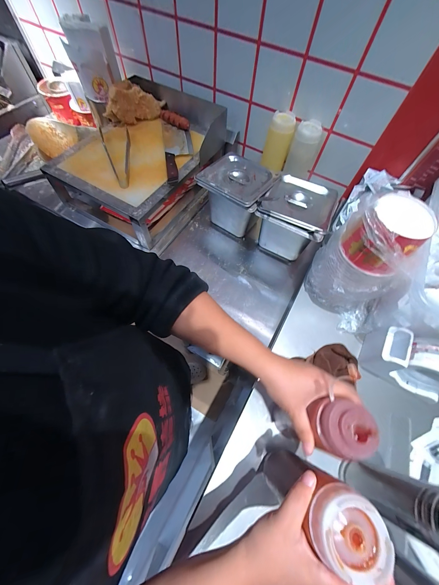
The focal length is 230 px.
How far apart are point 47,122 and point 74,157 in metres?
0.29

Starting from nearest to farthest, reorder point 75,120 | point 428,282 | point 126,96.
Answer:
point 428,282 → point 126,96 → point 75,120

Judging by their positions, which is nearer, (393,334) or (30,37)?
(393,334)

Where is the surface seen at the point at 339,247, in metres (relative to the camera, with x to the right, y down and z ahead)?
(0.235, -0.088, 0.447)

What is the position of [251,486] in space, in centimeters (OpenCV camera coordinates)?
(5.5, 33.1, 39.0)

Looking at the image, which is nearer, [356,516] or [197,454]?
[356,516]

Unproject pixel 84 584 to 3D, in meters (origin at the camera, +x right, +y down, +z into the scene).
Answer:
(-0.086, 0.185, 0.145)

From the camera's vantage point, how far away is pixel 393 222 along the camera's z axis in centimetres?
35.8

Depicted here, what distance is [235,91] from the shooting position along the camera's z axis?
673 millimetres

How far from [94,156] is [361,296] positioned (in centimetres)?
77.2

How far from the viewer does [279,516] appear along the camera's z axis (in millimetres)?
231

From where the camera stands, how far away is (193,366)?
1202mm

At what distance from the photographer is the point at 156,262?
314 mm

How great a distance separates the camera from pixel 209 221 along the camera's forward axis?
72.7 centimetres

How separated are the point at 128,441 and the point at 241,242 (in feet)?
1.92

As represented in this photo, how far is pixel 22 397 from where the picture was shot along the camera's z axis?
15.4cm

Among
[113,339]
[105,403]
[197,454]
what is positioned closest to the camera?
[105,403]

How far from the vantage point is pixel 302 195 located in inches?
22.73

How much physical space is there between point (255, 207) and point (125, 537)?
577mm

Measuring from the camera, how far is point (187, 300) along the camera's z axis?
0.30 m

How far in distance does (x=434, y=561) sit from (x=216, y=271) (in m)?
0.65

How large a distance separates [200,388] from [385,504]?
1.02 m

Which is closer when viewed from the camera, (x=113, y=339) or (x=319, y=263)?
(x=113, y=339)
